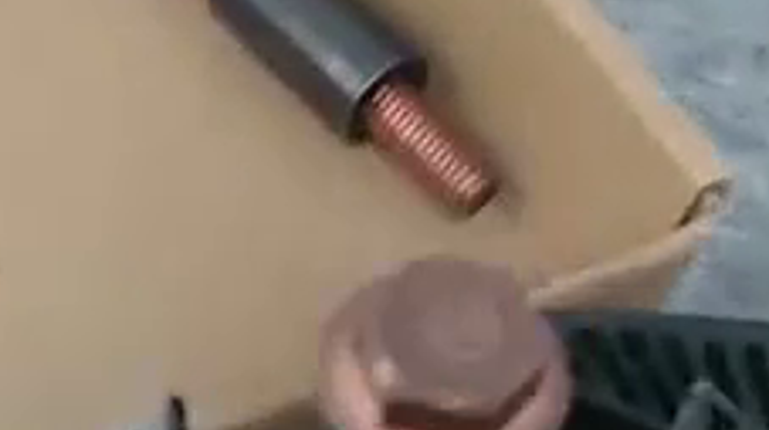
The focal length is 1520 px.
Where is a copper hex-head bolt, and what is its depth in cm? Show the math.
Pixel: (445, 370)
Edges: (320, 375), (570, 375)
Size in pixels = 570 - 320 = 250 px
Real size ~ 2.1 cm
Distance from the camera = focal length * real size / size in pixels = 1520 * 2.1 / 250 = 12.8 cm
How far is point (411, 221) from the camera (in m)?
0.238
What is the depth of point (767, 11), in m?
0.274
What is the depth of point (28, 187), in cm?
23.4
